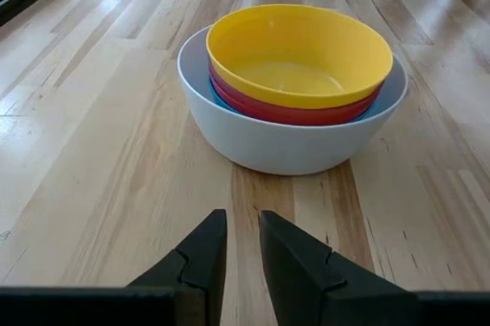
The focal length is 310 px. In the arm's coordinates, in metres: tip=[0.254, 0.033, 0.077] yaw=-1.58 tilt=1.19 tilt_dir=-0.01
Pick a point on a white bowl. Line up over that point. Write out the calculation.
White bowl: pixel (282, 149)
Spot straight below the gripper: (237, 320)
Gap right in the picture ≈ 0.029 m
Gap up in the picture ≈ 0.082 m
Picture right, in the arm's axes = (cos(yaw), sin(yaw)) = (cos(-1.58), sin(-1.58)) = (-0.009, -1.000)
Picture up, in the arm's axes = (-sin(yaw), cos(yaw)) = (1.000, -0.009)
Move = gap right × picture right + gap up × picture up = 0.029 × (-0.009, -1.000) + 0.082 × (1.000, -0.009) = (0.082, -0.030) m
Goal = tip + move = (0.254, 0.033) + (0.082, -0.030) = (0.336, 0.003) m
Distance to move = √(0.082² + (-0.030)²) = 0.087 m
Lined up before the move (within 0.02 m)? 0.087 ≥ 0.02, so no
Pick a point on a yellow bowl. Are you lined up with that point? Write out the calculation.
Yellow bowl: pixel (299, 53)
Spot straight below the gripper: (237, 320)
Gap right in the picture ≈ 0.057 m
Gap up in the picture ≈ 0.189 m
Picture right, in the arm's axes = (cos(yaw), sin(yaw)) = (cos(-1.58), sin(-1.58)) = (-0.009, -1.000)
Picture up, in the arm's axes = (-sin(yaw), cos(yaw)) = (1.000, -0.009)
Move = gap right × picture right + gap up × picture up = 0.057 × (-0.009, -1.000) + 0.189 × (1.000, -0.009) = (0.188, -0.059) m
Goal = tip + move = (0.254, 0.033) + (0.188, -0.059) = (0.442, -0.026) m
Distance to move = √(0.188² + (-0.059)²) = 0.197 m
Lined up (within 0.02 m)? 0.197 ≥ 0.02, so no
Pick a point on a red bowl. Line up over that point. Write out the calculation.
Red bowl: pixel (292, 113)
Spot straight below the gripper: (237, 320)
Gap right in the picture ≈ 0.032 m
Gap up in the picture ≈ 0.086 m
Picture right, in the arm's axes = (cos(yaw), sin(yaw)) = (cos(-1.58), sin(-1.58)) = (-0.009, -1.000)
Picture up, in the arm's axes = (-sin(yaw), cos(yaw)) = (1.000, -0.009)
Move = gap right × picture right + gap up × picture up = 0.032 × (-0.009, -1.000) + 0.086 × (1.000, -0.009) = (0.086, -0.033) m
Goal = tip + move = (0.254, 0.033) + (0.086, -0.033) = (0.340, 0.000) m
Distance to move = √(0.086² + (-0.033)²) = 0.092 m
Lined up before the move (within 0.02 m)? 0.092 ≥ 0.02, so no
